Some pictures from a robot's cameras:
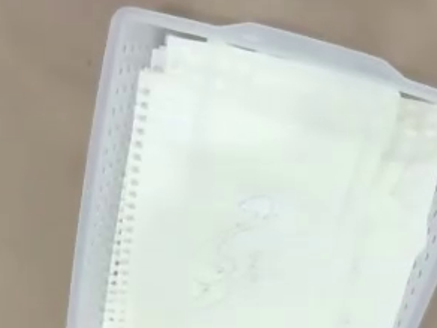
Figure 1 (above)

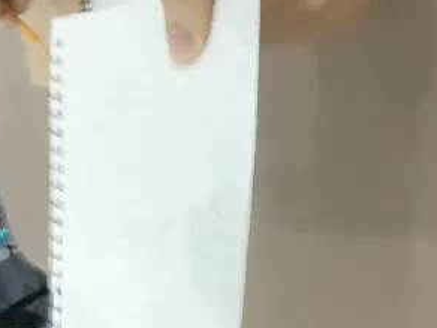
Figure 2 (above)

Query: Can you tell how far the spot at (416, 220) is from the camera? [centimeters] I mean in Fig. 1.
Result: Approximately 31.7 cm.
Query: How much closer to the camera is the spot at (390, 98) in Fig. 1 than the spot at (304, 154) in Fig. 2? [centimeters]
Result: 7.3 cm.
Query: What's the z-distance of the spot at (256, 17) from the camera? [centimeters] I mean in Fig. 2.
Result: Approximately 17.6 cm.
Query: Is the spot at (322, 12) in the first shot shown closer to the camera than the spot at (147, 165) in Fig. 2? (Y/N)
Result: N.
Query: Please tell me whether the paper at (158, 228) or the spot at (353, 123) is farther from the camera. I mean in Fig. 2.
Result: The spot at (353, 123).
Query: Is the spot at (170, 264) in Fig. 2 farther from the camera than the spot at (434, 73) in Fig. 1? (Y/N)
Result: N.
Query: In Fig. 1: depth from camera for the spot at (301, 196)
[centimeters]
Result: Approximately 33.1 cm.
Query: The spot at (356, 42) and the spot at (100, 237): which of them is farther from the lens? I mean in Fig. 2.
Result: The spot at (356, 42).
